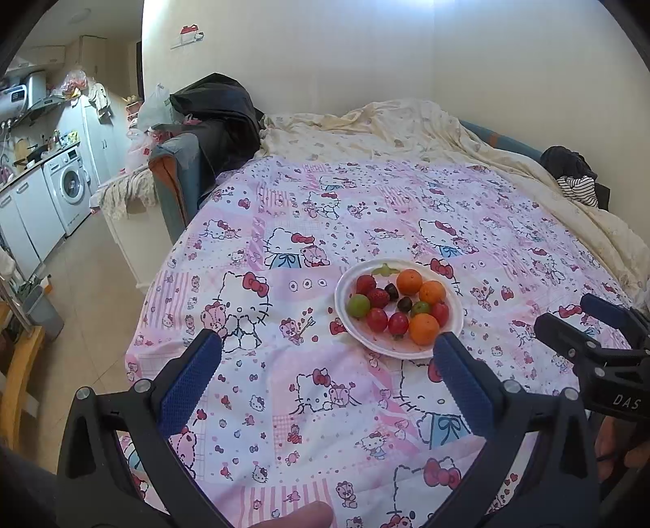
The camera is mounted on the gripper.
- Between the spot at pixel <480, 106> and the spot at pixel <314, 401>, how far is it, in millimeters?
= 1723
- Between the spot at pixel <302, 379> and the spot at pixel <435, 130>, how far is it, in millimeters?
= 1549
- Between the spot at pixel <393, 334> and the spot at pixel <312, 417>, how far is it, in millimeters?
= 157
